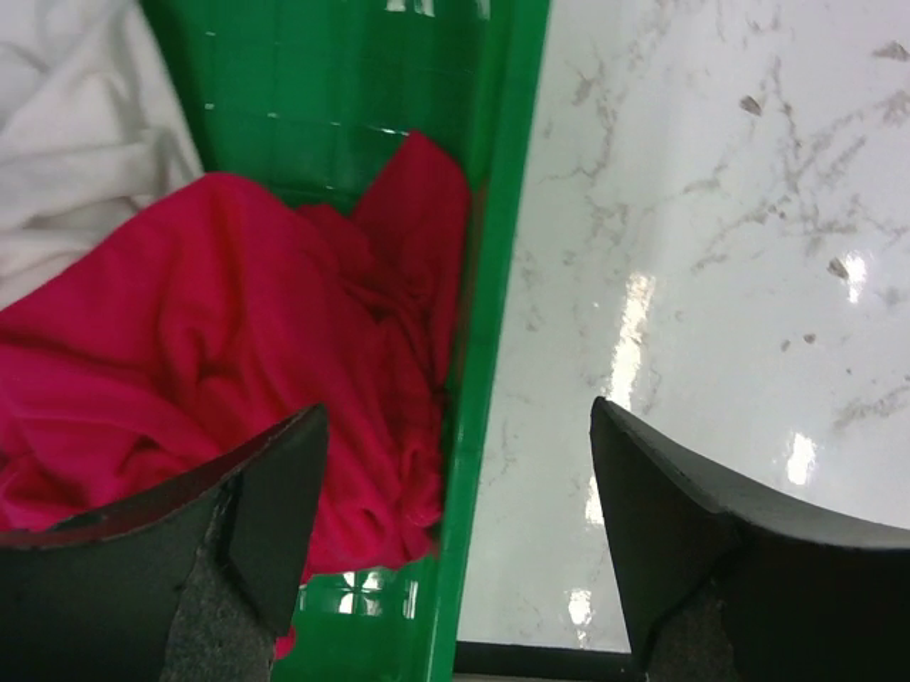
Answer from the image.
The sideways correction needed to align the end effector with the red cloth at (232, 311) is 8.1cm to the left.
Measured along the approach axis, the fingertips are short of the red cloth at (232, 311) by 5.6cm.
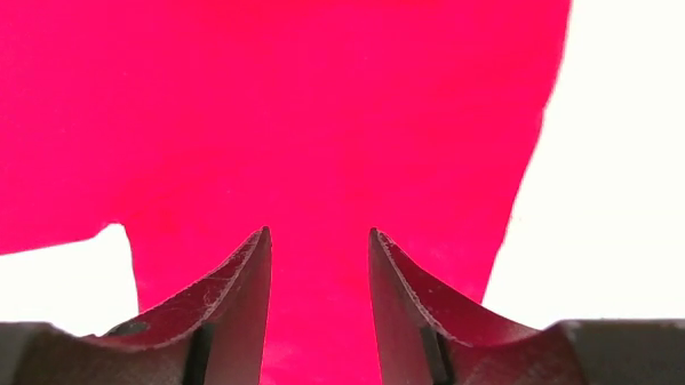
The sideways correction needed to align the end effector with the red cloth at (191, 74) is 6.4cm to the left.
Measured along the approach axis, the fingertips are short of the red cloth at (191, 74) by 10.3cm.
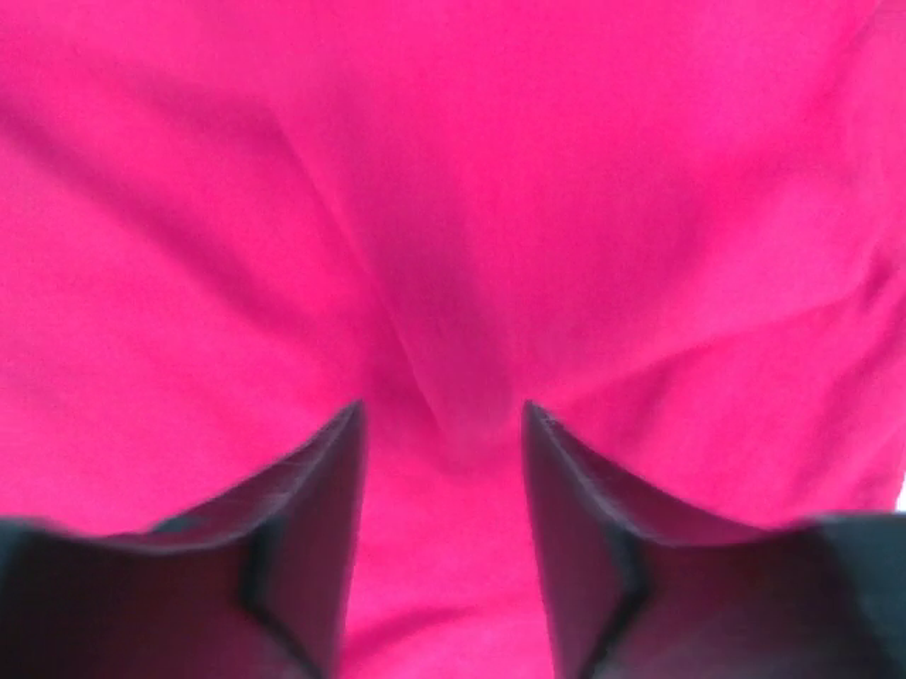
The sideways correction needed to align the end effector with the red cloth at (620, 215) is 6.5cm to the right.
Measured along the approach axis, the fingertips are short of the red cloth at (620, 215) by 8.6cm.
